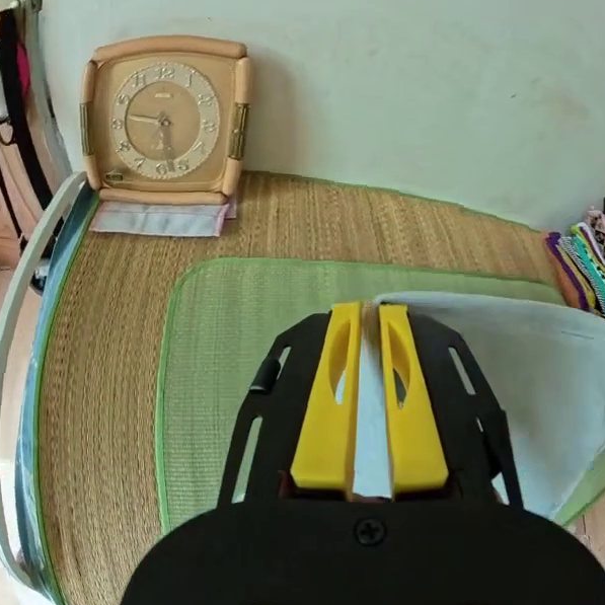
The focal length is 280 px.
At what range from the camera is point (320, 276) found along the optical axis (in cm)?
59.8

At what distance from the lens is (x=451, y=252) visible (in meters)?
0.70

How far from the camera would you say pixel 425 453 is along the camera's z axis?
0.06 m

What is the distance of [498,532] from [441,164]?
2.808 feet

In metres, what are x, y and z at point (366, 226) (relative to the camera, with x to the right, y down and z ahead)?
(0.154, -0.191, 0.690)

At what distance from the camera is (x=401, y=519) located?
0.145 ft

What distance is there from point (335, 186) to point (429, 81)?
0.36 metres

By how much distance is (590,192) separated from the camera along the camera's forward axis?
0.66 metres

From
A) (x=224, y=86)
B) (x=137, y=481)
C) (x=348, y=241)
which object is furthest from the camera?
(x=348, y=241)

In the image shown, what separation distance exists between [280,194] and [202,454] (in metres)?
0.59

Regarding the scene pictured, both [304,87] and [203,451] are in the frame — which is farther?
[304,87]

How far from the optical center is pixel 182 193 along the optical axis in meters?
0.61

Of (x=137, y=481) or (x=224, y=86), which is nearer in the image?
(x=137, y=481)

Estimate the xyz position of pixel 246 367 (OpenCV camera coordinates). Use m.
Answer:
(-0.098, 0.109, 0.487)

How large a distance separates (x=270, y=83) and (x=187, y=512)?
791 millimetres

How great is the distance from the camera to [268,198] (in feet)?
2.25

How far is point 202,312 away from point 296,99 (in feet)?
1.60

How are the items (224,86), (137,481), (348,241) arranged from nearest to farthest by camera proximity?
(137,481) < (224,86) < (348,241)

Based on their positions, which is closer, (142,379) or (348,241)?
(142,379)

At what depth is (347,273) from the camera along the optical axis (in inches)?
24.07

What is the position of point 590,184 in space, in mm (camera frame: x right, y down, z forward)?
(1009, -466, 635)

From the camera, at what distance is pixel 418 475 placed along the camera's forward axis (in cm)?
5.6

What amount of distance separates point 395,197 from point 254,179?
1.295 feet
